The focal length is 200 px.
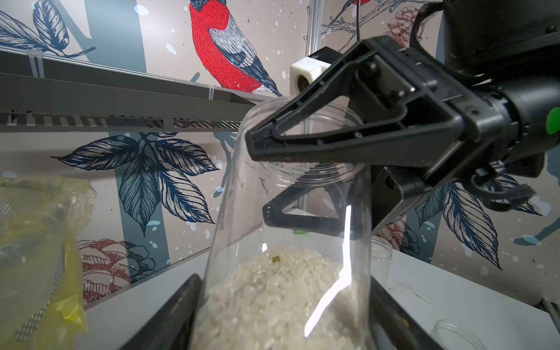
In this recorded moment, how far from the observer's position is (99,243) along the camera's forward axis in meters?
0.419

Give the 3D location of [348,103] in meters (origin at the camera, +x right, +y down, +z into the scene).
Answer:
(0.040, -0.036, 0.112)

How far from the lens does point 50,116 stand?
0.762ft

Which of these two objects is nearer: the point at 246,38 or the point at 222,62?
the point at 222,62

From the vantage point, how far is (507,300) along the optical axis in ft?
1.530

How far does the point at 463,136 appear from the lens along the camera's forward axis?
8.5 cm

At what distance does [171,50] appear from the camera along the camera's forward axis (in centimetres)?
45.8

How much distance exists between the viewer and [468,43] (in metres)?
0.127

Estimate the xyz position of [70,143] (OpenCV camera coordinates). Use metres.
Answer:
(-0.386, -0.048, 0.364)

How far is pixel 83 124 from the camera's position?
10.03 inches

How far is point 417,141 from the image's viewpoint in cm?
7.4

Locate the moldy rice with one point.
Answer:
[273, 297]

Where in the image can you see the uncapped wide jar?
(236,212)

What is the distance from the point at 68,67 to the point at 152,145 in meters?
0.190

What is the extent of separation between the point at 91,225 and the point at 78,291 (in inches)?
12.57

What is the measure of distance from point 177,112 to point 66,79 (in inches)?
6.69

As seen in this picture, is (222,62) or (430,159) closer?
(430,159)

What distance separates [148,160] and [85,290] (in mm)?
281

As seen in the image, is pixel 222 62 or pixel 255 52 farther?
pixel 255 52
